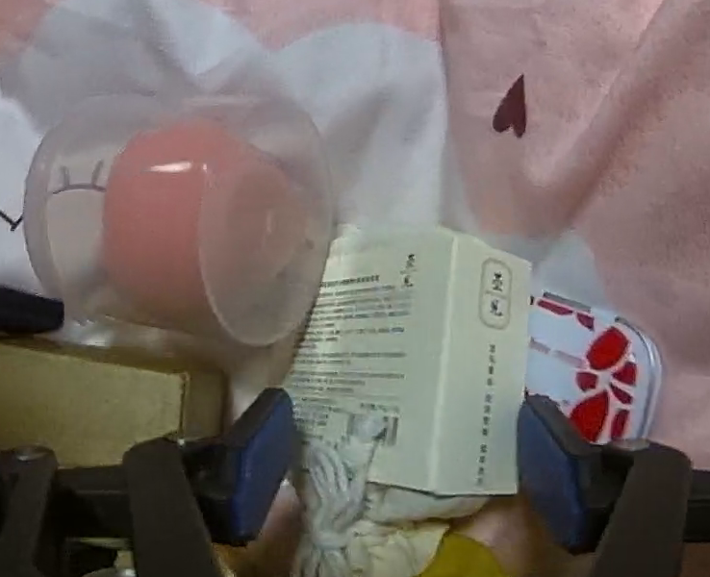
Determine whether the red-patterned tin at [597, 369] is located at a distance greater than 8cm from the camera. yes
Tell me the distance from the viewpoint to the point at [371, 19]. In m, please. around 0.19m
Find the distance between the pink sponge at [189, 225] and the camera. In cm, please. around 16cm
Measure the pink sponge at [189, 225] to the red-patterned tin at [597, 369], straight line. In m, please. around 0.09m
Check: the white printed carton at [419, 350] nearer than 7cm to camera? no
